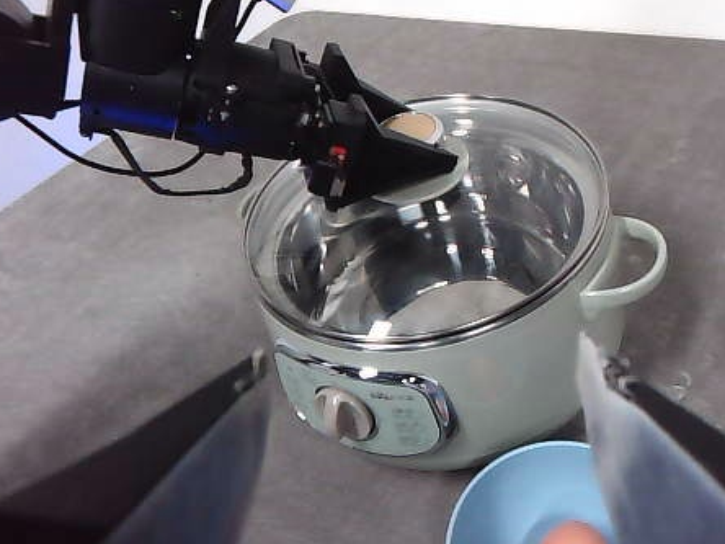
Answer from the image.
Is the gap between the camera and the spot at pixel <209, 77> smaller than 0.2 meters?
No
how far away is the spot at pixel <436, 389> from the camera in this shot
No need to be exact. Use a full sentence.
The spot at pixel <436, 389> lies at roughly 0.40 meters from the camera.
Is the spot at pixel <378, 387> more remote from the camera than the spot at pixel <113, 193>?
No
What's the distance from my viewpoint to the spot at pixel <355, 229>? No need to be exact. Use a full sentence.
The z-distance from the camera to the spot at pixel <355, 229> is 0.53 meters.
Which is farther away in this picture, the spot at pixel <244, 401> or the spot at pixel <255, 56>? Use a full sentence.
Comparing the spot at pixel <244, 401> with the spot at pixel <255, 56>, the object at greater depth is the spot at pixel <255, 56>.
